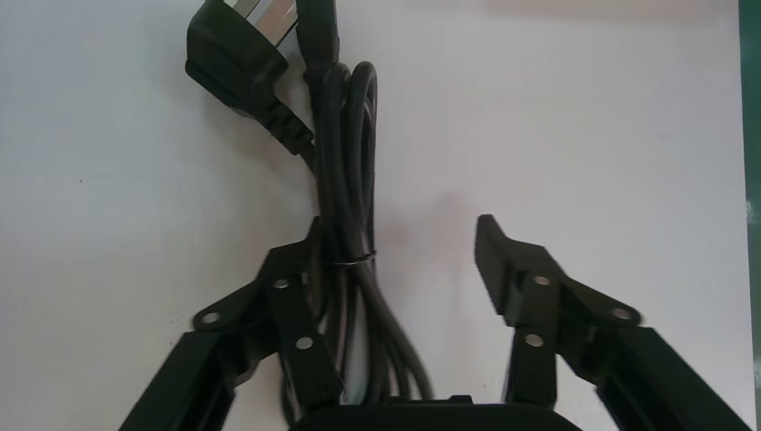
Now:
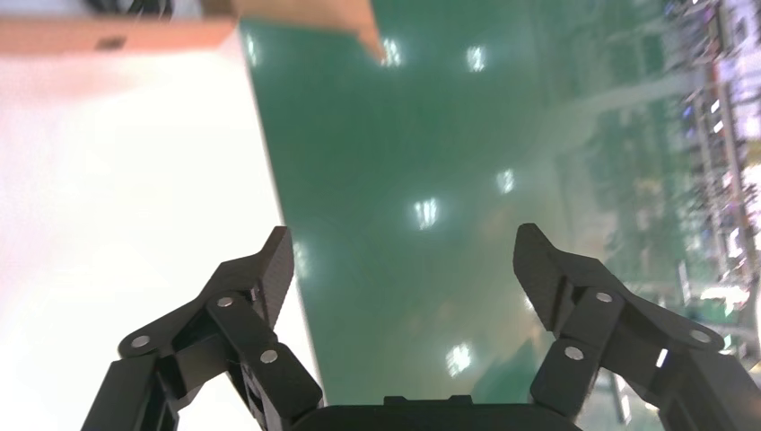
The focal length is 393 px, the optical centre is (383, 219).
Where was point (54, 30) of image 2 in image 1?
out of view
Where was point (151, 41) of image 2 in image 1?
out of view
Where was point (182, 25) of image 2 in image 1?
out of view
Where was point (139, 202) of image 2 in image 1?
[624, 186]
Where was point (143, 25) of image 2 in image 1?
out of view
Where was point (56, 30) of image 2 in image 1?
out of view
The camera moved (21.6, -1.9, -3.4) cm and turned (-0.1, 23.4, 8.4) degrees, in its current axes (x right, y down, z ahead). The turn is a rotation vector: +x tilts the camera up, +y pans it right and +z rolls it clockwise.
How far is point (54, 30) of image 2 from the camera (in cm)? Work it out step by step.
Match in image 1: out of view, so can't triangulate
Depth ≈ 25.0 cm
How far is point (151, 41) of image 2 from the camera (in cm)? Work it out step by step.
Match in image 1: out of view, so can't triangulate
Depth ≈ 29.5 cm
